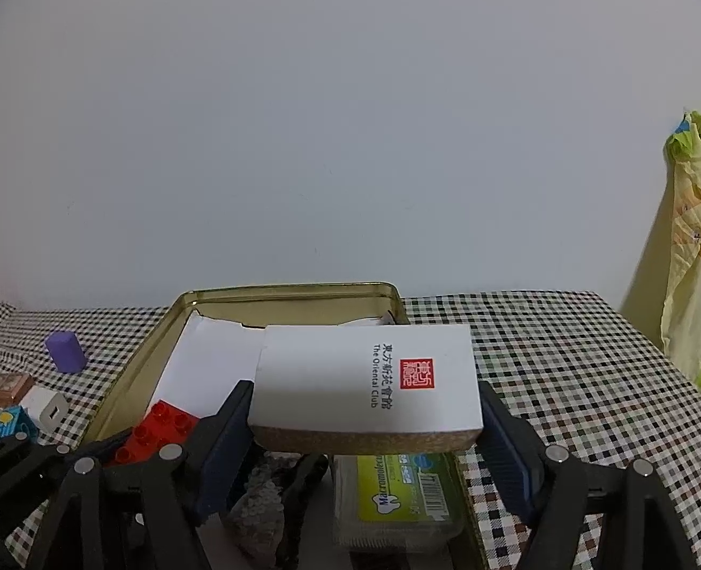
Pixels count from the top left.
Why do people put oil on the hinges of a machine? Oil reduces friction, so the hinges move smoothly and wear out more slowly.
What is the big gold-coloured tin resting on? The tin is resting on a checked cloth.
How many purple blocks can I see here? Just one.
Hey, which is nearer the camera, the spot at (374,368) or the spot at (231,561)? The spot at (374,368)
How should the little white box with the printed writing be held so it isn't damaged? Grip it gently by its sides so the box doesn't get crushed.
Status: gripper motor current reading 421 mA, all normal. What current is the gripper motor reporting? 421 mA.
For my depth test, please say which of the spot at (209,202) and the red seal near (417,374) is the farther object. The spot at (209,202)
